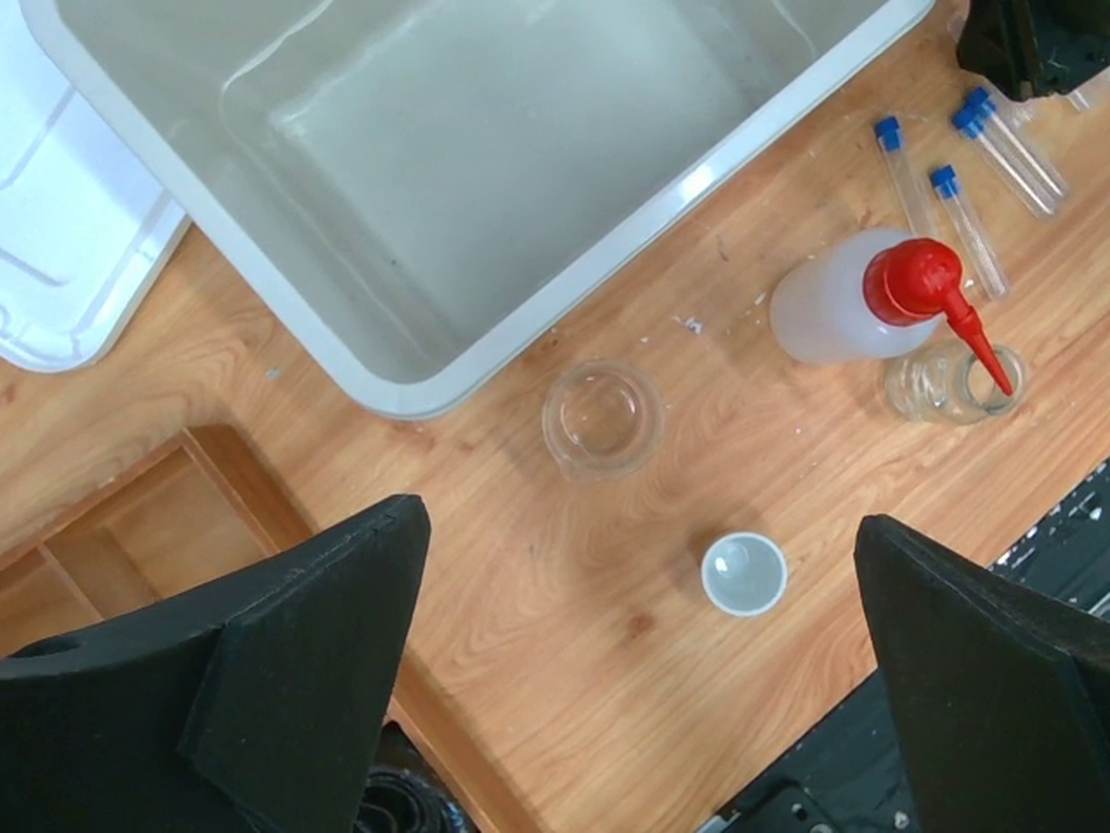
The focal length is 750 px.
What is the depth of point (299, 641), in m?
0.096
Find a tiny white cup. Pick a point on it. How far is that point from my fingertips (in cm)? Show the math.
Where the fingertips would meet: pixel (637, 517), depth: about 14.9 cm
Tiny white cup: pixel (743, 568), depth: about 40.7 cm
Forward = object depth - fingertip depth = 40.7 - 14.9 = 25.8 cm
Right of the fingertips: about 5.6 cm
Down from the fingertips: about 6.0 cm
Total distance = sqrt(forward^2 + right^2 + down^2) = sqrt(25.8^2 + 5.6^2 + 6.0^2) = 27.1 cm
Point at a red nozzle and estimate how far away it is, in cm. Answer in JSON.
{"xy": [911, 278], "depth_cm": 28.7}
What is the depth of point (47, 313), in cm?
38.5
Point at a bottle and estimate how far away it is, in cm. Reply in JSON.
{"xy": [859, 302], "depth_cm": 32.0}
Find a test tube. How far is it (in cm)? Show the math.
Position in the image: (992, 282)
Opposite edges: (939, 167), (1000, 297)
Apparent span = sqrt((1000 - 939)^2 + (297 - 167)^2) = 144 px
True span: about 8.4 cm
Distance = focal length * true span / apparent span = 750 * 8.4 / 144 = 43.8 cm
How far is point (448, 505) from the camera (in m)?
0.418
